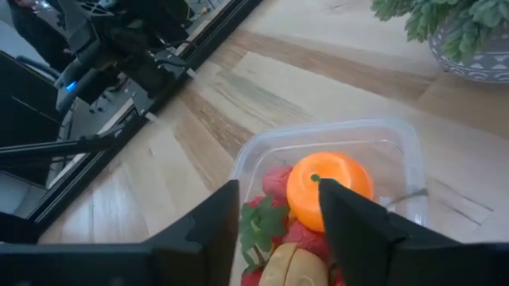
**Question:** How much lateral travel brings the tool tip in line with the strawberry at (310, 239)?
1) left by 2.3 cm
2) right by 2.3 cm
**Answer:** 2

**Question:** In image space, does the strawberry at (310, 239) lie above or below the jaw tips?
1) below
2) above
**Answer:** 1

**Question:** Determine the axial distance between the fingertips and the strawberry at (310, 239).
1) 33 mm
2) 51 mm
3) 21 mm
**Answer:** 1

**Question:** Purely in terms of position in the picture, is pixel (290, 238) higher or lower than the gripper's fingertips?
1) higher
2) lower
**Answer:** 2

